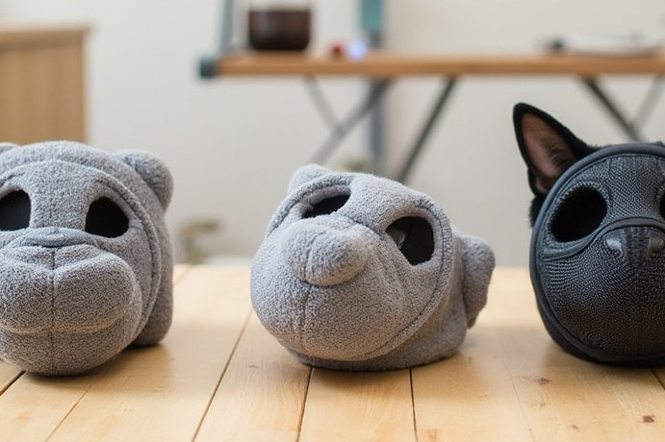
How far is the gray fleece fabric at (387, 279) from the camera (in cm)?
80.2
